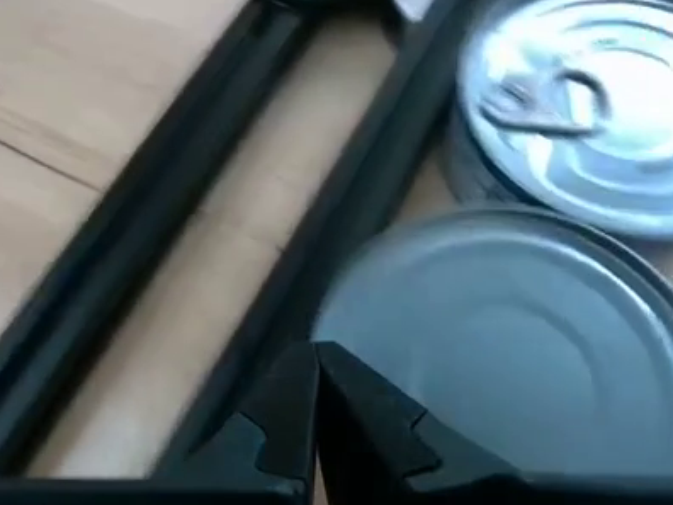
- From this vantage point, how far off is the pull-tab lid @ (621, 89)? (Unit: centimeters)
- ~16.0cm
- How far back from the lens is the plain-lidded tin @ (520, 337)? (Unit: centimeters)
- ~13.2cm
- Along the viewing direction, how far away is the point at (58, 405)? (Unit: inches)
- ~5.8in
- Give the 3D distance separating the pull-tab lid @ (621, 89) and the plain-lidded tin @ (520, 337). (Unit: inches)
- ~3.0in
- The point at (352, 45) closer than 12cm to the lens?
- No
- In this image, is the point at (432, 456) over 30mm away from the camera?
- Yes
